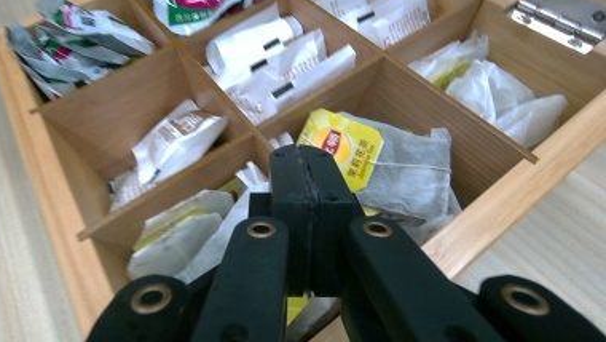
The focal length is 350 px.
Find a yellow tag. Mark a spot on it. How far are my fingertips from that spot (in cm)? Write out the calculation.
Where the fingertips would meet: at (294, 176), depth ≈ 11.2 cm
Yellow tag: at (342, 136), depth ≈ 14.2 cm
Forward = object depth - fingertip depth = 14.2 - 11.2 = 3.0 cm
Right of the fingertips ≈ 2.2 cm
Down from the fingertips ≈ -1.4 cm
Straight-line distance = √(forward² + right² + down²) = √(3.0² + 2.2² + (-1.4)²) = 4.0 cm
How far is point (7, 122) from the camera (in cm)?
25.1
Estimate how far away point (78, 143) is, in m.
0.171
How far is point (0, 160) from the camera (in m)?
0.232
